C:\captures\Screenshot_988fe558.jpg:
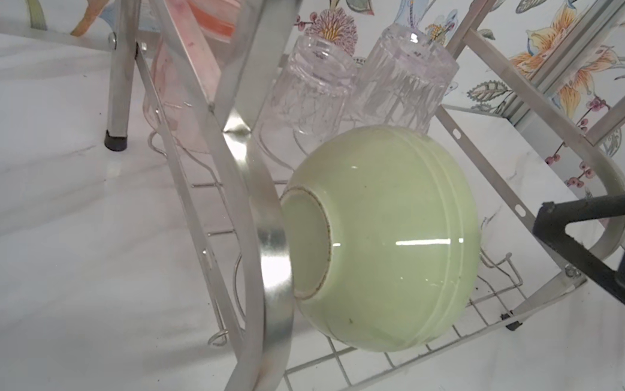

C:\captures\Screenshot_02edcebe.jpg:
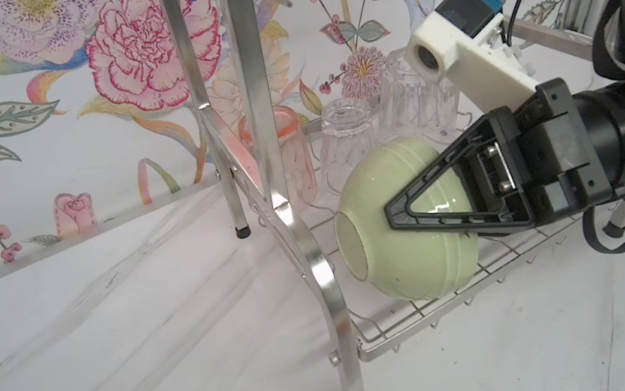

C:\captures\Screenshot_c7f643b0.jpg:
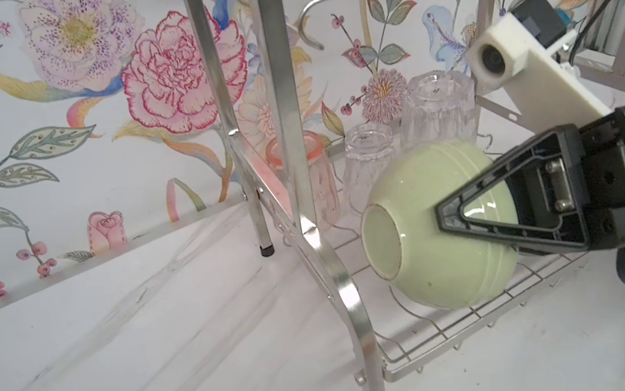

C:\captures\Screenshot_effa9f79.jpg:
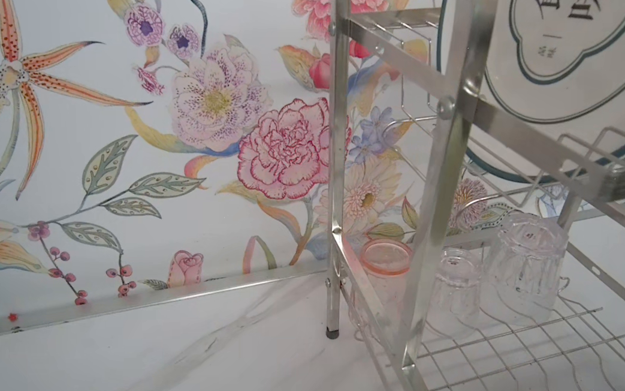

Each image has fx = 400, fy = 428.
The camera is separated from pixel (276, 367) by 45.0 cm.
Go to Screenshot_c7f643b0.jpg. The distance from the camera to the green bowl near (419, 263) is 25.4 cm.
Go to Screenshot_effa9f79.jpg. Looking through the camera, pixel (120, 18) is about 41.9 cm away.
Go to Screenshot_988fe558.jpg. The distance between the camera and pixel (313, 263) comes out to 17.6 cm.
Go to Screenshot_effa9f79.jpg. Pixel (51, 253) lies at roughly 50.6 cm from the camera.
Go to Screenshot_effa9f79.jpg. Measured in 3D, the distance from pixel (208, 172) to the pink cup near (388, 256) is 25.5 cm.
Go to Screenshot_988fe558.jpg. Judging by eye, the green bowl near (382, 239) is 17.2 cm from the camera.
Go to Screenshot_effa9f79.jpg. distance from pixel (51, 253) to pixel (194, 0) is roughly 33.9 cm
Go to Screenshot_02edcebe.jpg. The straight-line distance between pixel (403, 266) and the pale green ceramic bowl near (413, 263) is 0.6 cm.
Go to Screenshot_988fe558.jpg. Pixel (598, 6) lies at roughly 71.3 cm from the camera.
